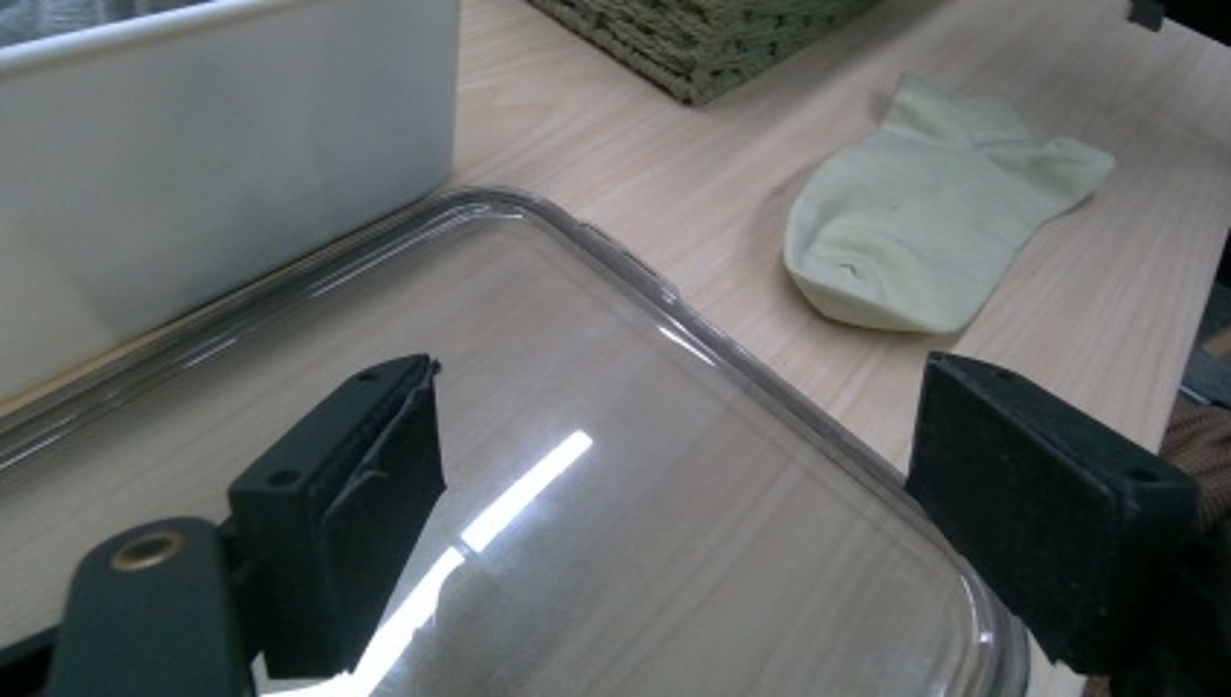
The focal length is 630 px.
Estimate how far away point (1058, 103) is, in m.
0.323
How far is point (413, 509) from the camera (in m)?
0.088
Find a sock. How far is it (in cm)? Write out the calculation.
Position in the image: (921, 210)
Opposite edges: (864, 140), (1002, 269)
Size in pixels = √((1002 − 864)² + (269 − 140)²) = 189 px
True size ≈ 7.6 cm
Depth = focal length × true size ÷ size in pixels = 630 × 7.6 ÷ 189 = 25.3 cm
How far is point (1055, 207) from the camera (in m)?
0.266
